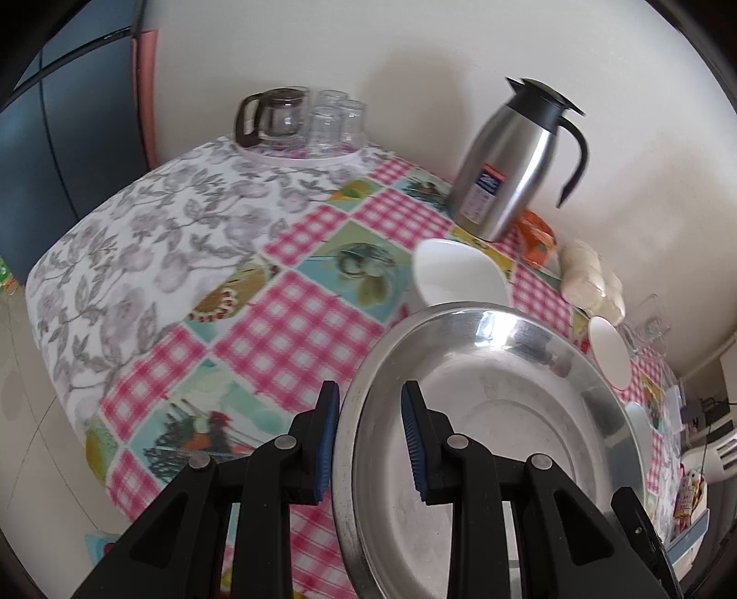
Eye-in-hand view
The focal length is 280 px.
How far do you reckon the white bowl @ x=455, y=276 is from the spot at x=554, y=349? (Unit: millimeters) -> 164mm.
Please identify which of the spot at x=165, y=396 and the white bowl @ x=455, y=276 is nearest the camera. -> The spot at x=165, y=396.
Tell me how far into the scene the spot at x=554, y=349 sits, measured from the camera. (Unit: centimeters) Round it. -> 17cm.
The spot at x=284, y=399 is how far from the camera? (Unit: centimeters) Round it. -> 22cm.
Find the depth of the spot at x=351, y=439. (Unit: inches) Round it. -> 4in.
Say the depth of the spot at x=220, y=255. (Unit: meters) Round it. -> 0.29m.
